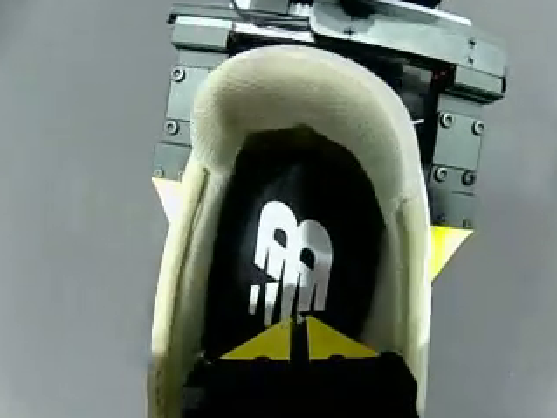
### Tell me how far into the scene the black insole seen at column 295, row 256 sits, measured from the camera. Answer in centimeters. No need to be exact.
About 14 cm.

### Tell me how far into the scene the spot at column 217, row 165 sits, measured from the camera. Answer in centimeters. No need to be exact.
About 9 cm.

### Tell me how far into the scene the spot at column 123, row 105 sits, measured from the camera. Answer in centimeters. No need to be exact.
About 19 cm.

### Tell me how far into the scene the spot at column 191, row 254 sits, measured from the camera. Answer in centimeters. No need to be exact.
About 10 cm.

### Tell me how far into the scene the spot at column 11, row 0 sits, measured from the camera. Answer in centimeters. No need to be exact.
About 21 cm.

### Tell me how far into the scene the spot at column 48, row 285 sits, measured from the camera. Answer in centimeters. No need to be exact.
About 19 cm.

